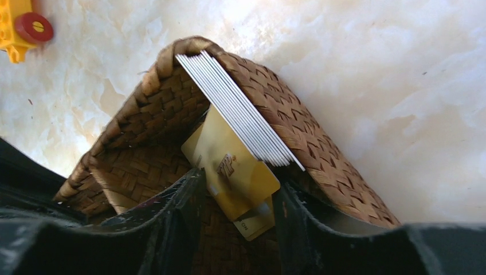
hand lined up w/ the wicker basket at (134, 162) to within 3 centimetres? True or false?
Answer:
false
